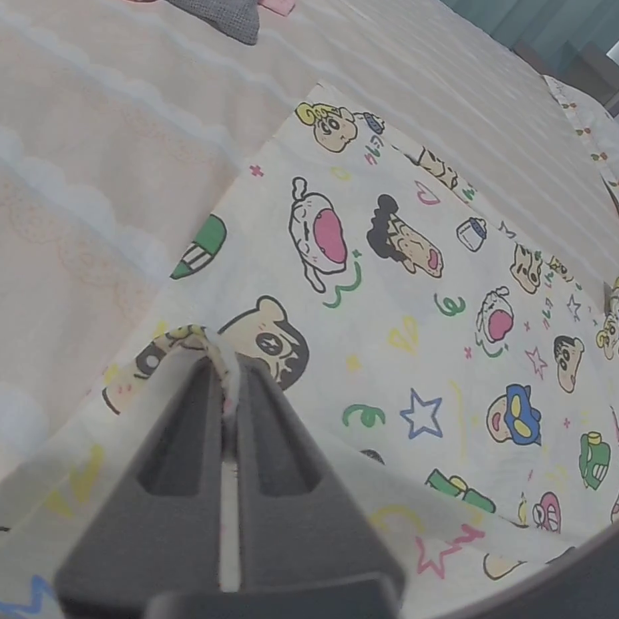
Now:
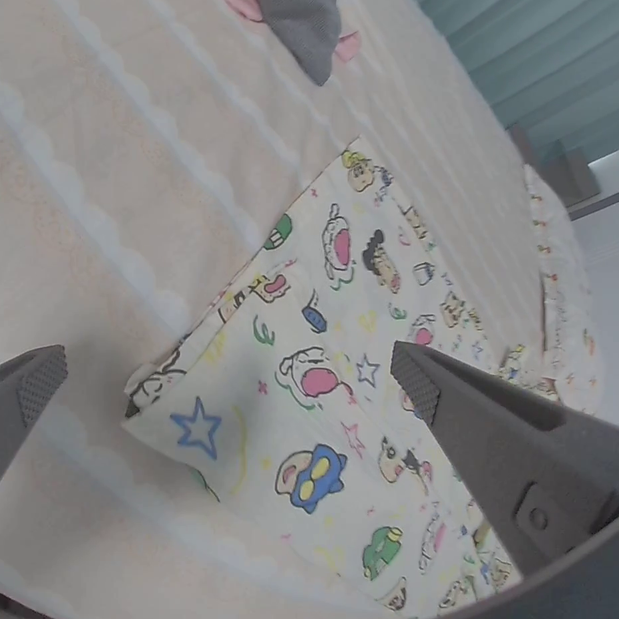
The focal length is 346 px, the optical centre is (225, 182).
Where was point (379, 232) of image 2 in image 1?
[386, 198]
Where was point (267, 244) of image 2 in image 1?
[178, 270]
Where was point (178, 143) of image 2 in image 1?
[21, 162]
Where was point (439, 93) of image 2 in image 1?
[420, 26]
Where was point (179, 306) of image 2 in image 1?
[23, 404]
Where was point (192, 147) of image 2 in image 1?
[43, 161]
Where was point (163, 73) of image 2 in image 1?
[7, 85]
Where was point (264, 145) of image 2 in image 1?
[165, 129]
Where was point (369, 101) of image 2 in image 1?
[329, 47]
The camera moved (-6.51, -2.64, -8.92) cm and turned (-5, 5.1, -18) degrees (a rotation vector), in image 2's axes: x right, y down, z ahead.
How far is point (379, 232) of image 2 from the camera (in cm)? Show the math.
In image 1: (386, 198)
Lens distortion: too large to triangulate
Depth ≈ 30.3 cm
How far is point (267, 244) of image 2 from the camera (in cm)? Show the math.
In image 1: (178, 270)
Lens distortion: small
With the camera's turn undone = (178, 270) rotated by (5, -5.1, 18) degrees = (127, 217)
Parallax in x = 127 − 267 = -140 px
Pixels from centre = 127 − 225 = -98 px
Depth = (focal length × move right − pixels from centre × move ahead) / parallax = (346 × (-6.51) − (-98) × (-8.92)) / (-140) = (-2252.46 − 874.16) / (-140) = -3126.62 / (-140) = 22.3 cm
